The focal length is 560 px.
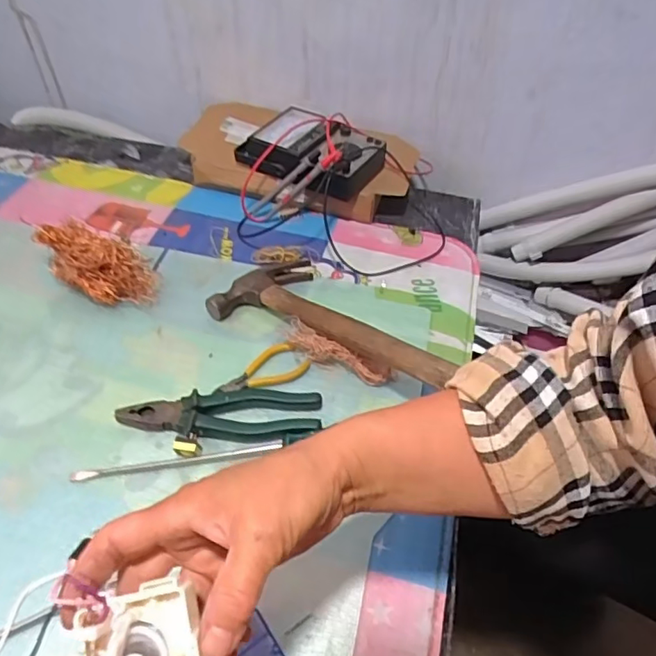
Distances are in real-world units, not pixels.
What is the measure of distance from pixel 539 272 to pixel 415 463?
67.4 centimetres

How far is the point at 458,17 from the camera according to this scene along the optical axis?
27.66 inches

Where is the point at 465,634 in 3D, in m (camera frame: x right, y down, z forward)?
(0.174, 0.386, 0.701)

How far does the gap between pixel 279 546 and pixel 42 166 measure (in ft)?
2.426

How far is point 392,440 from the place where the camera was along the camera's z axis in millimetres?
316

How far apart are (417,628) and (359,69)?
71.5 cm

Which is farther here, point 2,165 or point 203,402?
point 2,165

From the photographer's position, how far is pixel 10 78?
88.4 centimetres

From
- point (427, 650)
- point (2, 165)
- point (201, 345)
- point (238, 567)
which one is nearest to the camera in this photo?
point (238, 567)

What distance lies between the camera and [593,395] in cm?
30.9

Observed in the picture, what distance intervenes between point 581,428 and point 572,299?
2.136ft

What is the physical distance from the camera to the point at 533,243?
0.881 metres

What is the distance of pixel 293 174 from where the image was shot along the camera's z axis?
28.06 inches

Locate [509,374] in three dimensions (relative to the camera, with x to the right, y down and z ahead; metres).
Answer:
(0.105, 0.027, 0.322)

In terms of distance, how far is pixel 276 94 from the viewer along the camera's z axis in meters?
0.859

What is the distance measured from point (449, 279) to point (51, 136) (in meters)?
0.648

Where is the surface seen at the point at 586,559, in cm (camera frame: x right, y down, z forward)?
(18.9, 17.0, 40.8)

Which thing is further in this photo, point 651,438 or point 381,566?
point 381,566

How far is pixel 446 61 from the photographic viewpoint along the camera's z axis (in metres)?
0.781

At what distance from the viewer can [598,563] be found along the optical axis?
0.406 metres

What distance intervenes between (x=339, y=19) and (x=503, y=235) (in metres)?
0.421

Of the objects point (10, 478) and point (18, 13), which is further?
point (18, 13)

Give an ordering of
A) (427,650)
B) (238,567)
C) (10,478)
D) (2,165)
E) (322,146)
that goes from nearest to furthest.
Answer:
(238,567), (427,650), (10,478), (322,146), (2,165)
